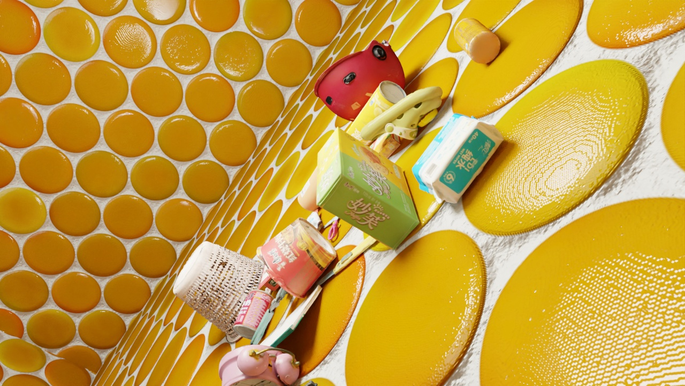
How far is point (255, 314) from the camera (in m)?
1.059
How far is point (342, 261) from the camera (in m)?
0.907
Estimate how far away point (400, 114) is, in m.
0.954
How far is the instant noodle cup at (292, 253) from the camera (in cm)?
98.4
